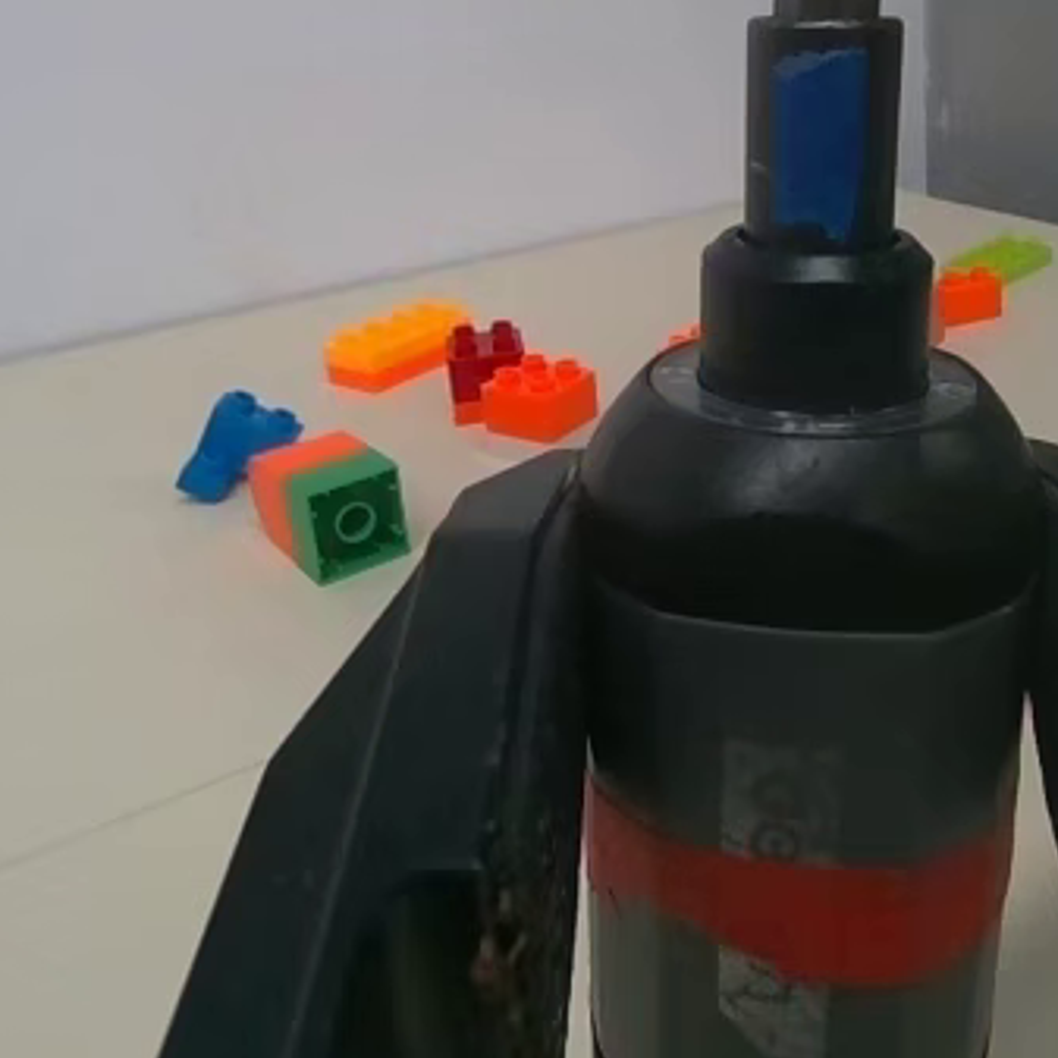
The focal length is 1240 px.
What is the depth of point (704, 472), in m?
0.081
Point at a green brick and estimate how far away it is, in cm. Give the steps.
Location: (350, 516)
Edges: (337, 461), (357, 573)
Span in pixels = sqrt((357 - 337)^2 + (573 - 461)^2) = 114 px
Physical span: about 3.6 cm
Distance = focal length * physical span / span in pixels = 1240 * 3.6 / 114 = 39.2 cm
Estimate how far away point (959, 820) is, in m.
0.086
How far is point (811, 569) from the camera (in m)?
0.079
